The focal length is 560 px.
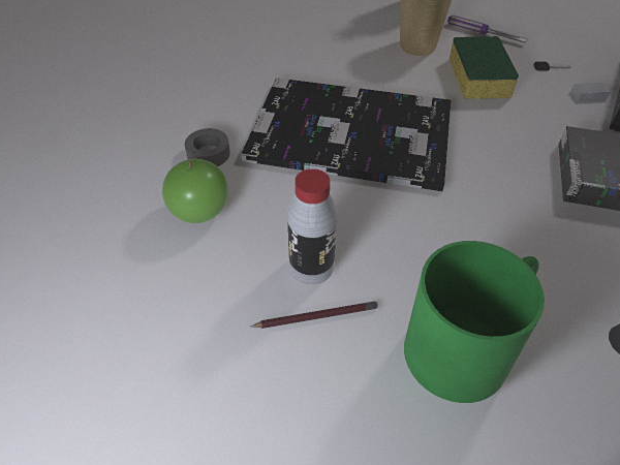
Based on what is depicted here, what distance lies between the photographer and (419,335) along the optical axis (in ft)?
1.462

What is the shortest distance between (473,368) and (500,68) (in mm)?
458

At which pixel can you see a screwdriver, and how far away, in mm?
(479, 28), 847 mm

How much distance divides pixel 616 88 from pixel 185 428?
70.1 centimetres

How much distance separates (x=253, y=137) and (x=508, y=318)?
0.359 m

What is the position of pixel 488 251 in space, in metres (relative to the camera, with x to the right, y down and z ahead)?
(0.144, 0.015, 0.453)

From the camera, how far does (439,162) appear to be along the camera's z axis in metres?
0.645

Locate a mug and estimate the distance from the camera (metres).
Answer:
(476, 305), 0.506 metres

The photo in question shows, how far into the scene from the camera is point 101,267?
0.559 metres

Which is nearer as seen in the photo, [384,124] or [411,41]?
[384,124]

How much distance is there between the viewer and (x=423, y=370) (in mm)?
463

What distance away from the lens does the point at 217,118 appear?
0.716 meters

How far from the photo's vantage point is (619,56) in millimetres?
816

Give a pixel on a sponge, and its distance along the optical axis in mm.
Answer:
(483, 67), 731 mm

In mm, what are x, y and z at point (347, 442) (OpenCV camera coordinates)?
(30, 165, 448)

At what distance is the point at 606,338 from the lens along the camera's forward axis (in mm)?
510

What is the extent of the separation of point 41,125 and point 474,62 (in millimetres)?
570

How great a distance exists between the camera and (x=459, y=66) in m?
0.759
